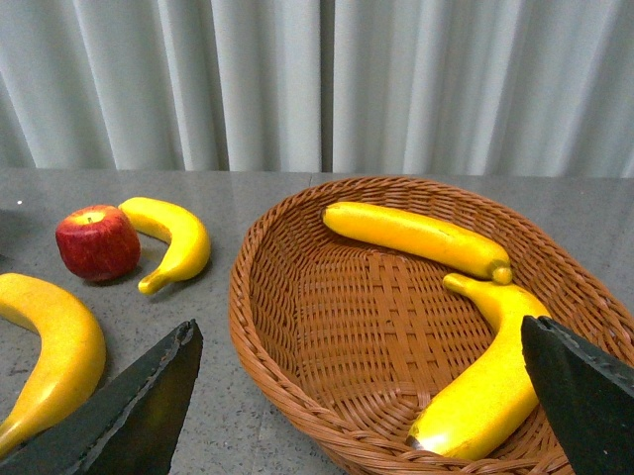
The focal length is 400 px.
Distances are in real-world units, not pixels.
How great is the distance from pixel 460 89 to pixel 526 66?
3.77 inches

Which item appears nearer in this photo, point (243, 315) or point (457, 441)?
point (457, 441)

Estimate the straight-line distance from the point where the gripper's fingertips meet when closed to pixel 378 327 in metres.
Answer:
0.217

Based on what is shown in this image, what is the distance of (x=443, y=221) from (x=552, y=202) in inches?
9.37

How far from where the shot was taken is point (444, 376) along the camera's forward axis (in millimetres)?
267

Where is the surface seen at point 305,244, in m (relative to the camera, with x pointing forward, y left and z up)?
(0.390, 0.012, -0.003)

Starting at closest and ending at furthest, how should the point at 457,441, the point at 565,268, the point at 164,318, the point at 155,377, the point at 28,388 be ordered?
1. the point at 155,377
2. the point at 457,441
3. the point at 28,388
4. the point at 565,268
5. the point at 164,318

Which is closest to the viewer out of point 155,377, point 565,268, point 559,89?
point 155,377

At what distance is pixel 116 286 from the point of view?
1.232 ft

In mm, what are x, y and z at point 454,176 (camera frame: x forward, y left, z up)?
(638, -221, 107)

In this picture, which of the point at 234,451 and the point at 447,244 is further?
the point at 447,244

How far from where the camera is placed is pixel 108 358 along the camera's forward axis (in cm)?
29.8

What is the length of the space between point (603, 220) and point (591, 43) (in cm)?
25.1

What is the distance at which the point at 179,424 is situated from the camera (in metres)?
0.088

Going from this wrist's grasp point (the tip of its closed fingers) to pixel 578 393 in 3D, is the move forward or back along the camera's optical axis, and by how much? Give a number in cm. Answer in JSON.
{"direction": "back", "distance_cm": 1.9}

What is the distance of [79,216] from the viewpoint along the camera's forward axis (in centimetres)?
36.3

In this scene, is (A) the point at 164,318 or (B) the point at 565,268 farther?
(A) the point at 164,318

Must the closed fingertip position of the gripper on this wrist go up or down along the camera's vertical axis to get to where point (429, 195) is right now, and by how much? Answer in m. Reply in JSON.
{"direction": "up", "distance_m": 0.072}

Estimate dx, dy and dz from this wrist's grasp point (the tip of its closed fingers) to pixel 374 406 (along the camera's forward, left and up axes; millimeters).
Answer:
(147, -28, -81)

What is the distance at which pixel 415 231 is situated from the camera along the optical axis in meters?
0.369

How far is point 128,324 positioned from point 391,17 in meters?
0.527

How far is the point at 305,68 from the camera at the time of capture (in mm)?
575

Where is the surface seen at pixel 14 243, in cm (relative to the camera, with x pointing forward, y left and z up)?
(44.7, 34.7, -0.2)

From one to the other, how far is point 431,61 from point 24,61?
0.603 m

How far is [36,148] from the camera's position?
0.656 meters

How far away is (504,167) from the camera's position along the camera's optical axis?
670mm

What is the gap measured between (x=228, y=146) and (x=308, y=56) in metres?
0.195
